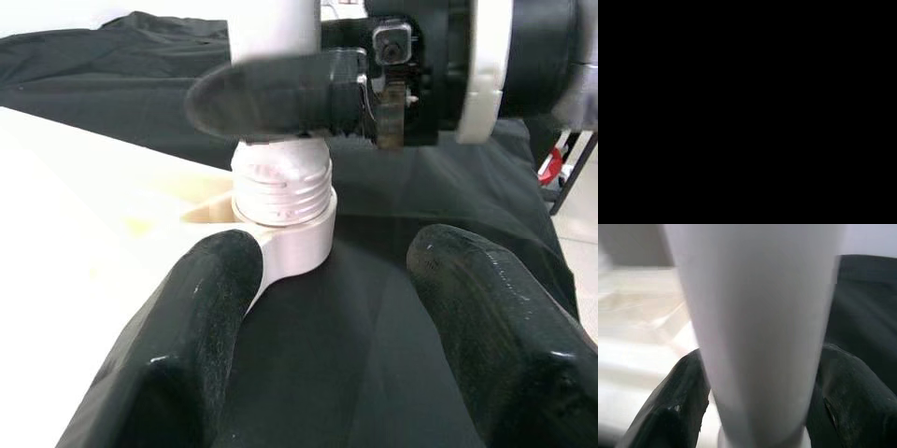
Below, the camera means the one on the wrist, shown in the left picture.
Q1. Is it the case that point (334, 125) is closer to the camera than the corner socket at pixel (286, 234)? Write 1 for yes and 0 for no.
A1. 1

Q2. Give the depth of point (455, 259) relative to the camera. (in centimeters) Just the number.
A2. 7.8

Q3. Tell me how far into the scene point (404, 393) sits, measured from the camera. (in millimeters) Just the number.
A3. 168

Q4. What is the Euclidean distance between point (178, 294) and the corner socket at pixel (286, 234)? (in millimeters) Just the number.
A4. 128

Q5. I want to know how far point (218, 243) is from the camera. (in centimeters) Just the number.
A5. 8.7

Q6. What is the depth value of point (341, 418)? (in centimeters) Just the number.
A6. 16.2

